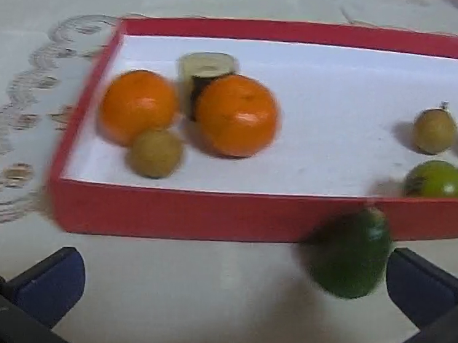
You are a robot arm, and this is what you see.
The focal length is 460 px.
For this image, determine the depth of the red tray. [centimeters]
about 19.5 cm
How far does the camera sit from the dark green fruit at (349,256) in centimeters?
about 17.7 cm
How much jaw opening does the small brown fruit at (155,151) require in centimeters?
about 2.9 cm
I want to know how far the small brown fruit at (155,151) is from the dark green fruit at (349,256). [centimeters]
about 10.8 cm
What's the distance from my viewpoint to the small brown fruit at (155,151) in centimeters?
about 22.7 cm
